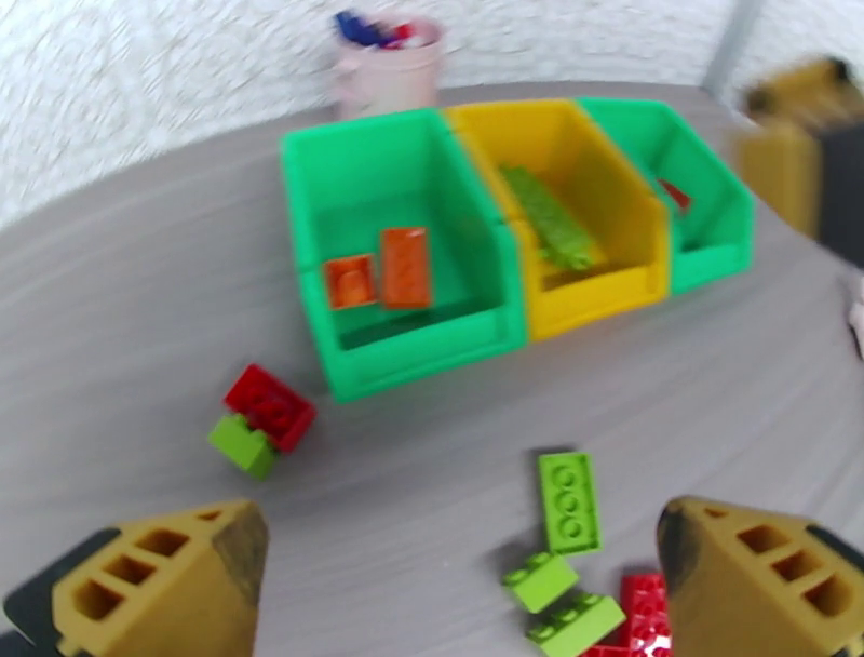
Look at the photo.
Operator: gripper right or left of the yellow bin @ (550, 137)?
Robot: Left
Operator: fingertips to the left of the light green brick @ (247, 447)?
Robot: No
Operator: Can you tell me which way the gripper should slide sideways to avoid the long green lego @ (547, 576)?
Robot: Left
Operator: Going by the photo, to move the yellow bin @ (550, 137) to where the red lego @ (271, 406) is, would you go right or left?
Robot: Left
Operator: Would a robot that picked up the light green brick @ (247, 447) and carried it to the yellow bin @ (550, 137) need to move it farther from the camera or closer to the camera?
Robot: Farther
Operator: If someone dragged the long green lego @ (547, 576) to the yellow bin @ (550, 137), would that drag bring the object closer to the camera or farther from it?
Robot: Farther
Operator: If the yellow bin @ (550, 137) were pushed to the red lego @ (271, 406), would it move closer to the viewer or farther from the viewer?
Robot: Closer
